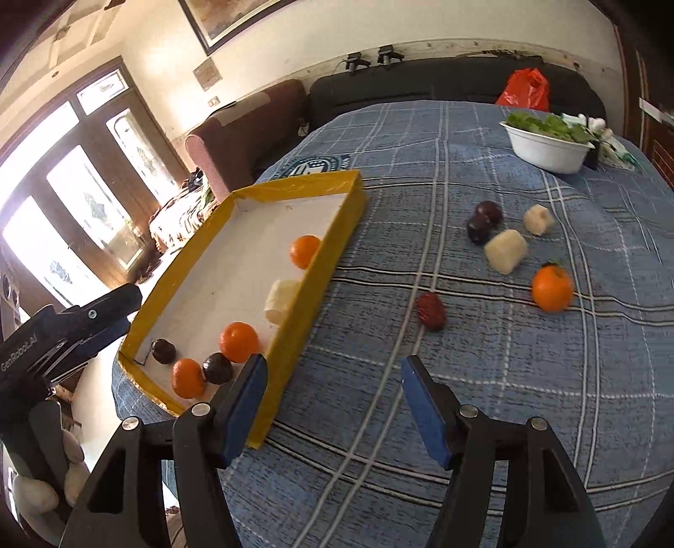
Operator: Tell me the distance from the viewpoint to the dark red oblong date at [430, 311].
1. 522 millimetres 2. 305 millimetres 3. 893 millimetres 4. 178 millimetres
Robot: 4.
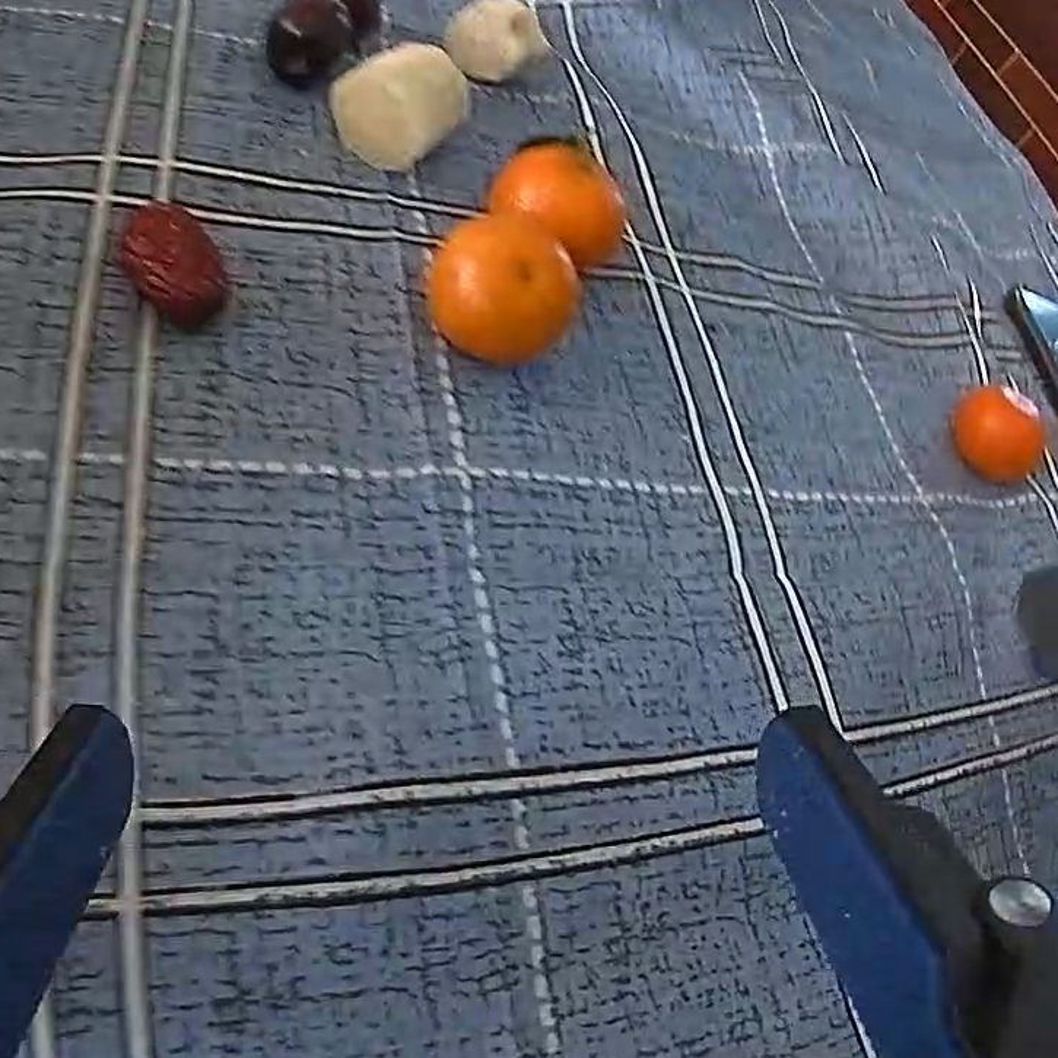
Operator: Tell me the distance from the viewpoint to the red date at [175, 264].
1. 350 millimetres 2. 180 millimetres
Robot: 2.
